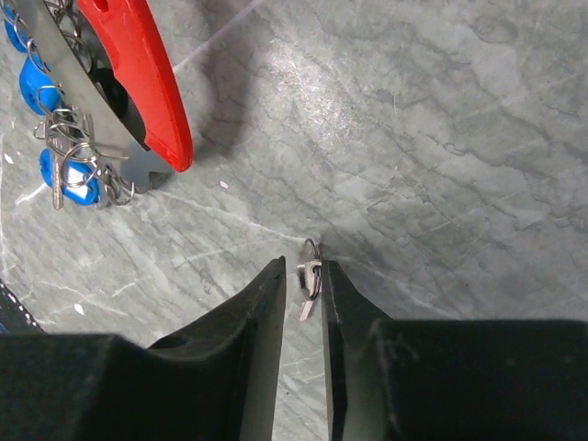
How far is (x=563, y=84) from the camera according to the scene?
0.095 meters

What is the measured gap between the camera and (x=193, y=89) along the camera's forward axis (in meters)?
0.158

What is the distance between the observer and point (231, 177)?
0.541 ft

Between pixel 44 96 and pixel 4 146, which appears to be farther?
pixel 4 146

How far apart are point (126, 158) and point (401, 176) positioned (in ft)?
0.388

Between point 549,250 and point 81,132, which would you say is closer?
point 549,250

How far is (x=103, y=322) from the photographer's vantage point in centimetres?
27.3

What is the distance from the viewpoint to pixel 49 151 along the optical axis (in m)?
0.220

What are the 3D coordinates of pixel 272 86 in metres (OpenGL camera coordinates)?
(-0.007, 0.047, -0.139)

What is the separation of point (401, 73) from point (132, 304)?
20.4 cm

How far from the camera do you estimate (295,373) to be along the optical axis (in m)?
0.190

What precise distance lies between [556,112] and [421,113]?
35mm

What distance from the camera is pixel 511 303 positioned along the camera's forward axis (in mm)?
123

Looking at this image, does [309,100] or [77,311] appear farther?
[77,311]

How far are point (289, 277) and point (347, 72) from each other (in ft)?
0.280

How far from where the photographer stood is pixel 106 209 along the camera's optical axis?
0.221 m

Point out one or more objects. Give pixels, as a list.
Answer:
- small metal ring (312, 271)

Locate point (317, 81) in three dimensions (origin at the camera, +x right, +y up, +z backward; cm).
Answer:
(0.8, 4.5, -13.0)
